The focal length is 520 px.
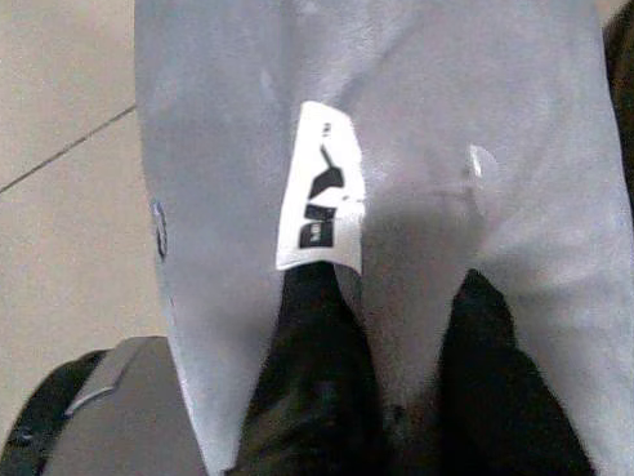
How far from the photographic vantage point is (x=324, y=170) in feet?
0.27

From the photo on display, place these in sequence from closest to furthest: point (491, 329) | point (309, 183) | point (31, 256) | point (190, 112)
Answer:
point (491, 329), point (309, 183), point (190, 112), point (31, 256)

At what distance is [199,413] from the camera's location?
9.9 cm

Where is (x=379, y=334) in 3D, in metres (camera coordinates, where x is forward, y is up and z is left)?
(0.066, -0.012, -0.008)

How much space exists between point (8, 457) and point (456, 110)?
200 mm

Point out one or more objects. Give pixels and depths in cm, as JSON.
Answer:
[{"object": "small white label", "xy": [322, 198], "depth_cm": 8.2}]

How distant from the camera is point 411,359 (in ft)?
0.21

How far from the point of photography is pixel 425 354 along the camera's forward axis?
0.06 metres

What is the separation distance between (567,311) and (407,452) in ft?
0.19

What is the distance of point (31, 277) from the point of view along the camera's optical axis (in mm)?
456

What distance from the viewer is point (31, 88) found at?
49.4 centimetres

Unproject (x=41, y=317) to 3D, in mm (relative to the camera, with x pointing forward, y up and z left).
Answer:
(447, -67, 229)

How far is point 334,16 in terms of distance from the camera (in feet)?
0.30

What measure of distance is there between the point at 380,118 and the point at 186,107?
53 millimetres

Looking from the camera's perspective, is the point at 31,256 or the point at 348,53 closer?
the point at 348,53

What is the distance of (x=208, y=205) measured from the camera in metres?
0.11

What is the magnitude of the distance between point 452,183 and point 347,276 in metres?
0.03

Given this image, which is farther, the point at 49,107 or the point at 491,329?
the point at 49,107
